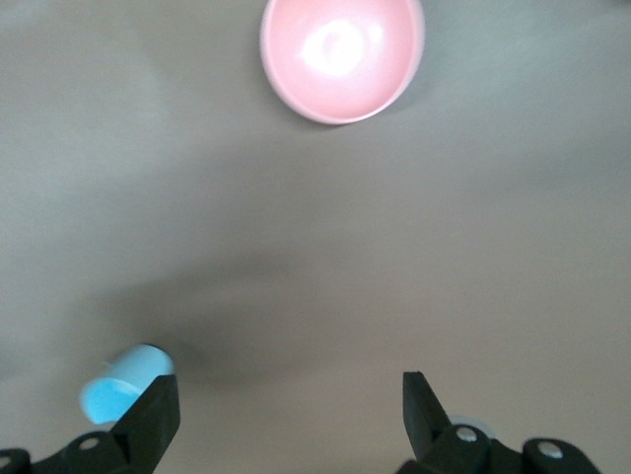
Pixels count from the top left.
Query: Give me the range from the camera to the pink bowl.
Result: The camera is 36.8 centimetres from the pink bowl.
